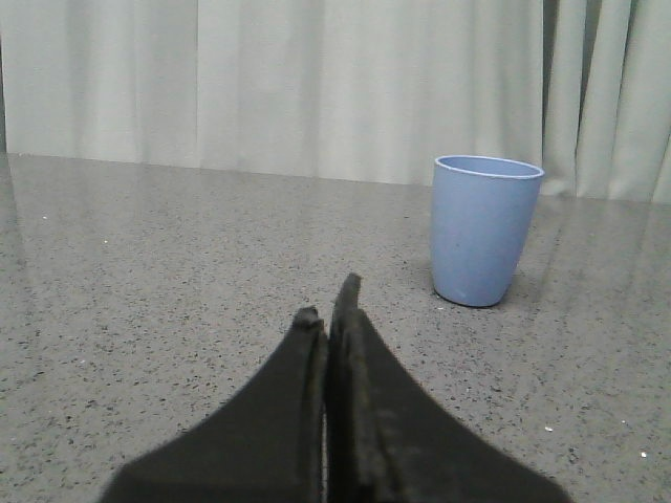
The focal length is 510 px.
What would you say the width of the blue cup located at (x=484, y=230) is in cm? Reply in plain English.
The blue cup located at (x=484, y=230) is roughly 6.8 cm across.

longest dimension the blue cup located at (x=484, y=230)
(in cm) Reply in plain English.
The longest visible dimension of the blue cup located at (x=484, y=230) is 12.2 cm.

